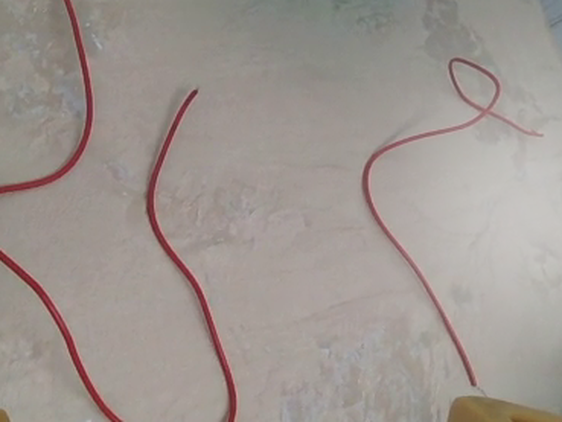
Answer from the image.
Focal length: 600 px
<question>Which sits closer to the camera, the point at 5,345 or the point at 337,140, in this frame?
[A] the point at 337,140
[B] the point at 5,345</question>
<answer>B</answer>
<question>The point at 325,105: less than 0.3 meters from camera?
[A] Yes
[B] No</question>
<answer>B</answer>
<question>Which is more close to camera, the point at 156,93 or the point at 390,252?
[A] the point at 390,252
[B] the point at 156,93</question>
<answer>B</answer>
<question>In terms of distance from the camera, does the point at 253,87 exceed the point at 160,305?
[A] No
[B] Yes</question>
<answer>B</answer>
